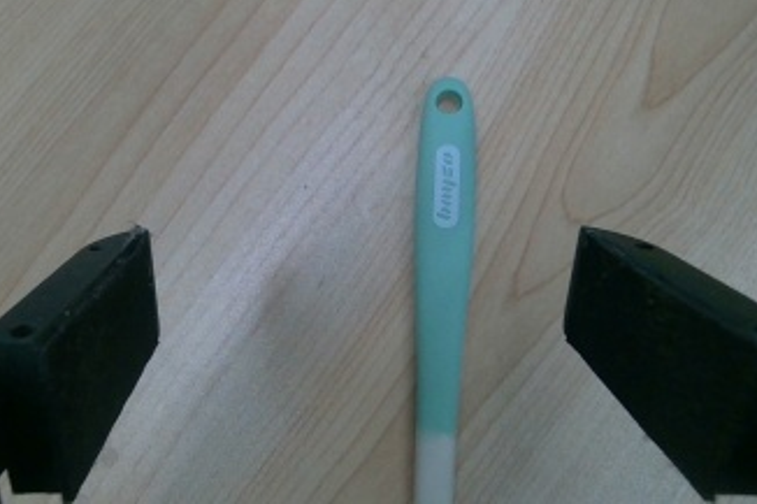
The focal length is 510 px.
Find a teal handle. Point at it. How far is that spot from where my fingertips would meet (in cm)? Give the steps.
Where the fingertips would meet: at (349, 259), depth ≈ 11.4 cm
Teal handle: at (449, 138), depth ≈ 15.1 cm
Forward = object depth − fingertip depth = 15.1 − 11.4 = 3.7 cm
Right of the fingertips ≈ 3.3 cm
Down from the fingertips ≈ -3.4 cm
Distance = √(forward² + right² + down²) = √(3.7² + 3.3² + (-3.4)²) = 6.0 cm
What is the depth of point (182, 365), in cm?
15.9
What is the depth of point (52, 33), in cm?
17.8
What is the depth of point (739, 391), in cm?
6.4
